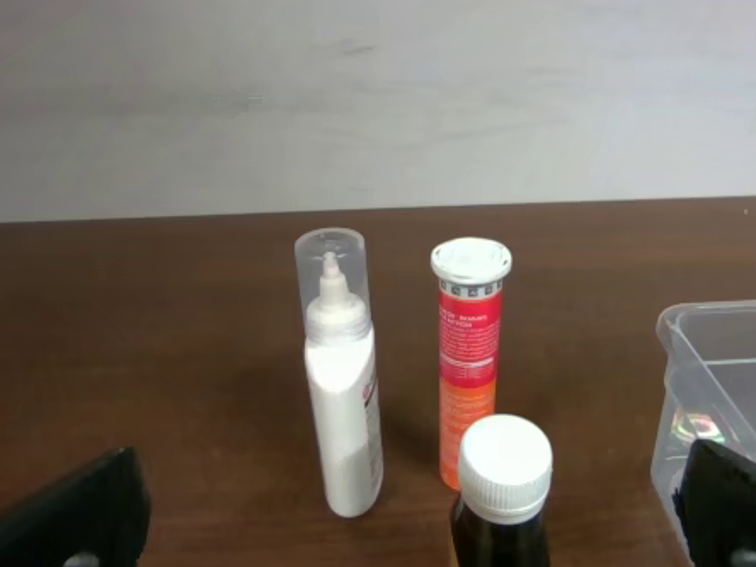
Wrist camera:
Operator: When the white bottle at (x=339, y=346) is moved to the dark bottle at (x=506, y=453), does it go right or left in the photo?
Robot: right
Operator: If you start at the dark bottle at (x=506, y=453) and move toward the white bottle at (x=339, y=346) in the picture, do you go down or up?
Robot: up
